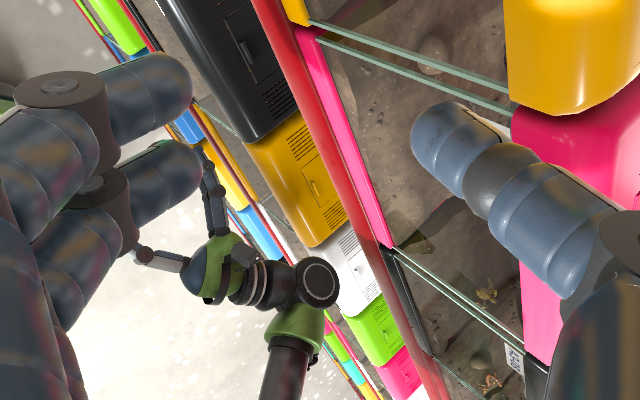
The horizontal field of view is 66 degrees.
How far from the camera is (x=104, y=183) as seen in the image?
10.9 centimetres

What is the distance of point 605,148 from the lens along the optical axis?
0.188m

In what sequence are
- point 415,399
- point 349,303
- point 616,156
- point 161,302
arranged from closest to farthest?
point 616,156, point 349,303, point 415,399, point 161,302

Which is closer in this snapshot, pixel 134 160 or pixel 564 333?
pixel 564 333

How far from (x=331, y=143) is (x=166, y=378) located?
1806mm

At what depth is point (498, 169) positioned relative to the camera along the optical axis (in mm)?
103

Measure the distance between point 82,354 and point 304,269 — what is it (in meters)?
1.304

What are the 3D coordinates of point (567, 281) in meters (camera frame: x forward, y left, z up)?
(0.088, -0.044, -0.014)

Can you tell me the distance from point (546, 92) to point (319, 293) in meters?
0.499

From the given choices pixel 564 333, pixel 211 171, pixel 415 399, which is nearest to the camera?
pixel 564 333

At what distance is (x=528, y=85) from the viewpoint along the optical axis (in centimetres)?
17.8

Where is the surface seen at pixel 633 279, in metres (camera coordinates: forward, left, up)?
(0.076, -0.048, -0.012)

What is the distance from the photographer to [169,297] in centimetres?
173.6

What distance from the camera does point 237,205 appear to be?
3.904 feet

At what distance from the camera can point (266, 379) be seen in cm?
59.1

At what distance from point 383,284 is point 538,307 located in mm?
245

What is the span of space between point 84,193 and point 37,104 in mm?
23

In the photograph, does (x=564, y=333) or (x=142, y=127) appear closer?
(x=564, y=333)

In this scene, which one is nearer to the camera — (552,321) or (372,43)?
(372,43)

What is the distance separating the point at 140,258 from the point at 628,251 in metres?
0.545

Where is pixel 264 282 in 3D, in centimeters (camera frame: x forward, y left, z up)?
(61.5, 6.9, -10.2)

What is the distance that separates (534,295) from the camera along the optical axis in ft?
0.928

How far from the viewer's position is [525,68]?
174 millimetres
